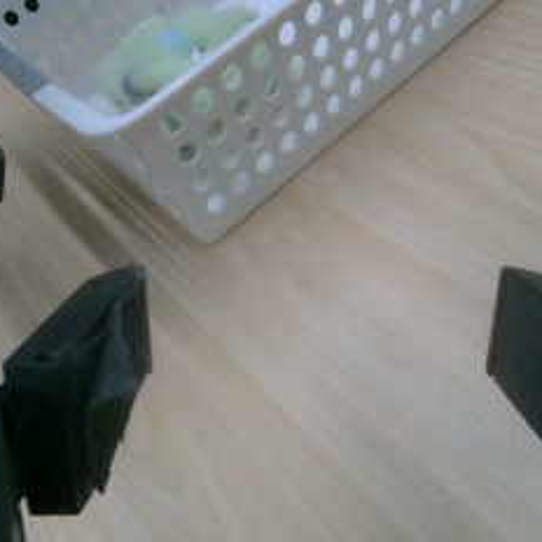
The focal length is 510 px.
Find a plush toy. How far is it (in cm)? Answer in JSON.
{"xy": [164, 45], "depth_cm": 26.9}
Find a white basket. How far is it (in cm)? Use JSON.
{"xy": [213, 143], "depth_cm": 20.6}
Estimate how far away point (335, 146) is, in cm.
25.8
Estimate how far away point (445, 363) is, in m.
0.180
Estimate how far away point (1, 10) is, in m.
0.299
